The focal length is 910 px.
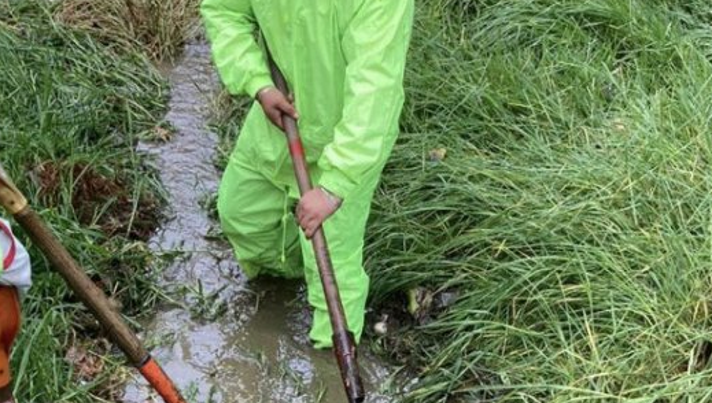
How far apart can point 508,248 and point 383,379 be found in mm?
624

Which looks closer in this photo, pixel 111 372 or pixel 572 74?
pixel 111 372

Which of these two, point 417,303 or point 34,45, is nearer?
point 417,303

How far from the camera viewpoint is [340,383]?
10.4ft

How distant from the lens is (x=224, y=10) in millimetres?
3134

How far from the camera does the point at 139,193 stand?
392 cm

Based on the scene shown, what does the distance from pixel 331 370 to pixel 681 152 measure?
1.46 metres

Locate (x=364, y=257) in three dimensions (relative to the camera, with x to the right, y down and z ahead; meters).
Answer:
(0.03, 0.21, 3.56)

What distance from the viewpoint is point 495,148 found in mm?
3825

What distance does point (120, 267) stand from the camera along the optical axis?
3522 millimetres

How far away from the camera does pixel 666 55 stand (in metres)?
3.96

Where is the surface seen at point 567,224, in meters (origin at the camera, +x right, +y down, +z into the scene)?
(0.73, 0.08, 3.14)

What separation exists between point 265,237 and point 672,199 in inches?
57.6

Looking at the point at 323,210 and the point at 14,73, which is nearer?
the point at 323,210

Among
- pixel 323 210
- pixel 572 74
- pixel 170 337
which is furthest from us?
pixel 572 74

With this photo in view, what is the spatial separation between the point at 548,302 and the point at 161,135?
2335mm

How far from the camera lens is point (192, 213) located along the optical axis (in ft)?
13.2

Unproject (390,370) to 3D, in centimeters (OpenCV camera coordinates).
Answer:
(12, 59, 321)

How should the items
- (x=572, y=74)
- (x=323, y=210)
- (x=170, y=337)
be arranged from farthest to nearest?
1. (x=572, y=74)
2. (x=170, y=337)
3. (x=323, y=210)

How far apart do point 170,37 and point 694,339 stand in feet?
12.6

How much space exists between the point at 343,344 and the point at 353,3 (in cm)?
103

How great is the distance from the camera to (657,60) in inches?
156

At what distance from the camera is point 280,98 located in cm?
298
